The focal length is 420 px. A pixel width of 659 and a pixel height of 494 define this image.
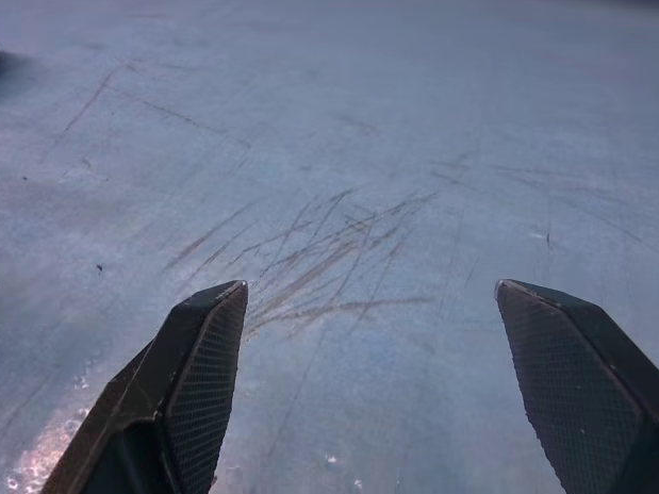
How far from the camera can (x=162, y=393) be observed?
0.06 meters

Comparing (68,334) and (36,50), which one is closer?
(68,334)

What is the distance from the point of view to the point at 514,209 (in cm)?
18.9

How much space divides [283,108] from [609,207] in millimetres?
171

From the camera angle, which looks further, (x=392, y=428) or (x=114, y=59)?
(x=114, y=59)

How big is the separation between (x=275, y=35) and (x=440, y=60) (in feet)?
0.39

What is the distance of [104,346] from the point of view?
134mm

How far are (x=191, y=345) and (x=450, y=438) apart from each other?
0.09 meters

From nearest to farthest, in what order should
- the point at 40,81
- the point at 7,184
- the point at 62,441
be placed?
the point at 62,441, the point at 7,184, the point at 40,81

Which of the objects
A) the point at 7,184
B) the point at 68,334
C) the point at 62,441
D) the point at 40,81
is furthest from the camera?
the point at 40,81

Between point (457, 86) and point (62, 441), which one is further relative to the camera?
point (457, 86)

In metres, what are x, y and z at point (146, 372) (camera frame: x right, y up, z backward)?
(-0.029, -0.020, -0.065)

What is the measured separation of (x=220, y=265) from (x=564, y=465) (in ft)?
0.40

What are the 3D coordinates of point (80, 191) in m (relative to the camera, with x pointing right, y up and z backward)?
(-0.111, 0.025, -0.183)

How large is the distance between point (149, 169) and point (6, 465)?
0.415 feet

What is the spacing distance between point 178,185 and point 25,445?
0.368ft

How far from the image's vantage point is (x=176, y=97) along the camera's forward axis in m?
0.24

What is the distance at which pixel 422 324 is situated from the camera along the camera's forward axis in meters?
0.15

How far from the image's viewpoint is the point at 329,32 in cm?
30.8

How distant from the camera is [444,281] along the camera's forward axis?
0.523 feet

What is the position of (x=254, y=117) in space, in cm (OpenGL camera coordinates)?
(-4.0, 7.0, -22.6)

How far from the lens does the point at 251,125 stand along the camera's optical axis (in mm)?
221

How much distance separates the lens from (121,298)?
0.15 meters
